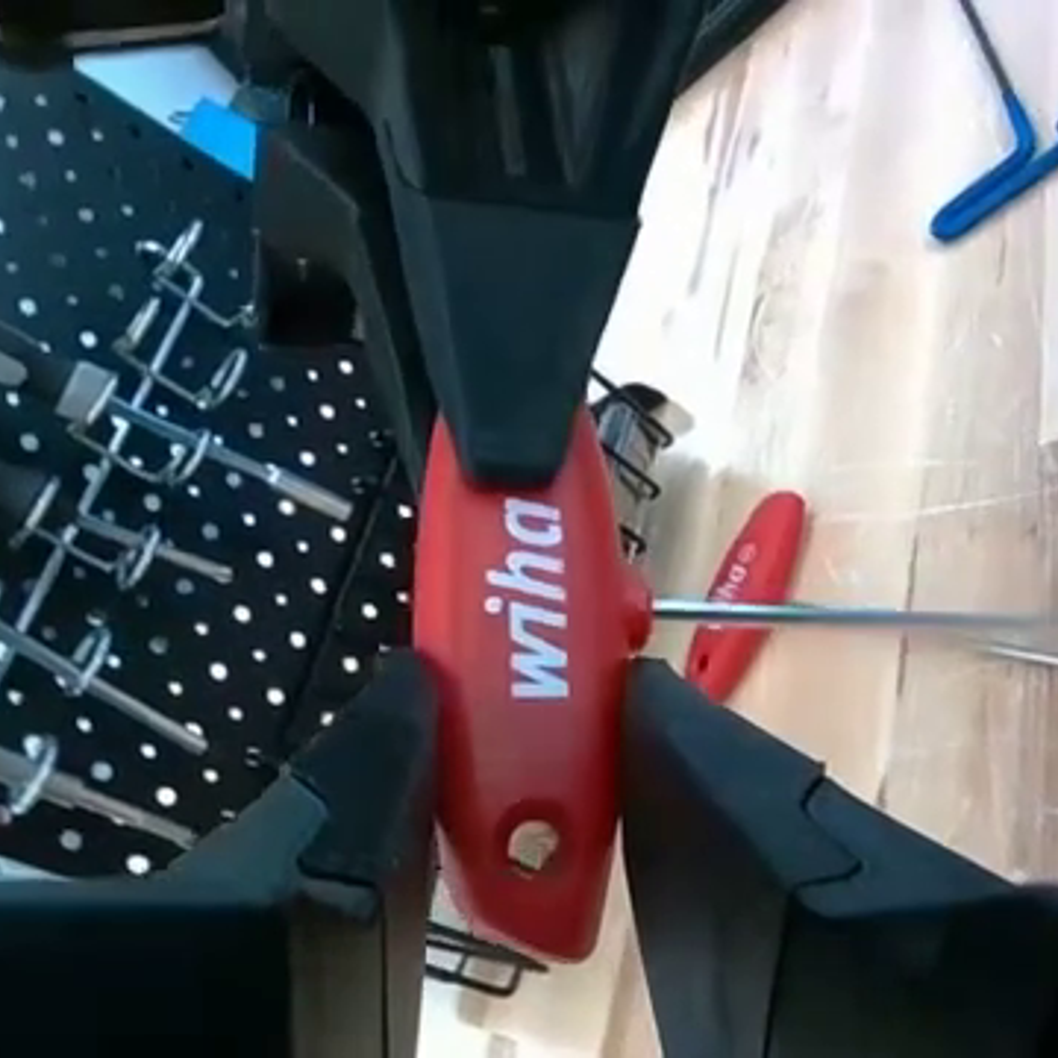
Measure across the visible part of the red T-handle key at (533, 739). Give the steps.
True span ≈ 4.6 cm
Opposite edges: (533, 492), (533, 950)
Span in pixels = 950 − 492 = 458 px
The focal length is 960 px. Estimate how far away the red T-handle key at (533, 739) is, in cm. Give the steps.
Distance from the camera = focal length × true span / span in pixels = 960 × 4.6 / 458 = 9.6 cm
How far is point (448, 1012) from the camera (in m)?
0.377
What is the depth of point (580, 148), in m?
0.112
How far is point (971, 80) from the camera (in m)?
0.374
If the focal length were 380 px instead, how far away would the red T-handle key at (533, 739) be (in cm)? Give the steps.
Distance from the camera = focal length × true span / span in pixels = 380 × 4.6 / 458 = 3.8 cm
